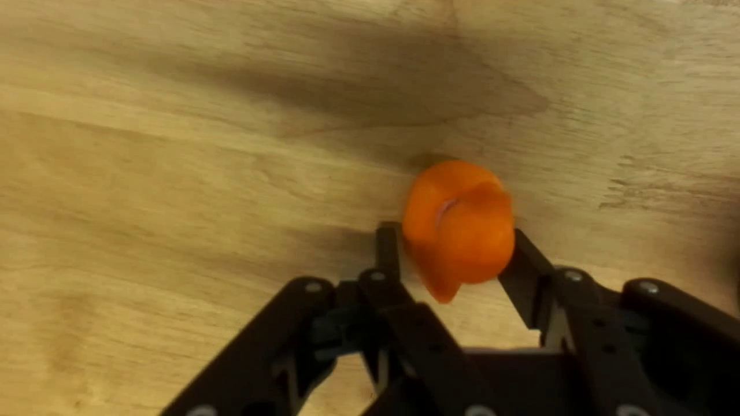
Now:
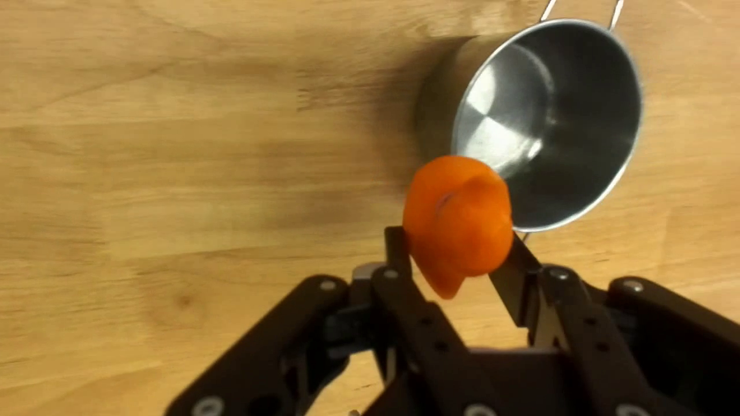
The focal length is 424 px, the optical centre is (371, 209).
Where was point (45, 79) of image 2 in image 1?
[313, 104]
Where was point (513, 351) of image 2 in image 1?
on the gripper
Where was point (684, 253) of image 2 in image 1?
out of view
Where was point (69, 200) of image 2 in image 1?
[284, 250]
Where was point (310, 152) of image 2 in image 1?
[593, 260]
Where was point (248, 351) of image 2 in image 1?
on the gripper
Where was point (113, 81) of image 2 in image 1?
[391, 122]
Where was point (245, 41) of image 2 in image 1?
[573, 106]
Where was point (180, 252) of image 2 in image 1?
hidden
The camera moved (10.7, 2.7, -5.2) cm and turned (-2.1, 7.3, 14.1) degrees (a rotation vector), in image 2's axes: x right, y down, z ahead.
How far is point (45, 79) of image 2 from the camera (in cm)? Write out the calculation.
Match in image 1: (313, 104)
Lens distortion: small
With the camera's turn undone = (313, 104) rotated by (2.1, -7.3, -14.1) degrees = (229, 109)
Disparity in x = 229 − 45 = 184 px
Pixels from centre = 229 − 371 = -142 px
Depth = (focal length × move right − pixels from centre × move ahead) / disparity = (424 × 10.7 − (-142) × (-5.2)) / 184 = (4536.8 − 738.4) / 184 = 3798.4 / 184 = 20.6 cm
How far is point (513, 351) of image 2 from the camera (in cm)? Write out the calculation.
Match in image 1: it moves with the camera, so can't triangulate
Depth ≈ 9.7 cm
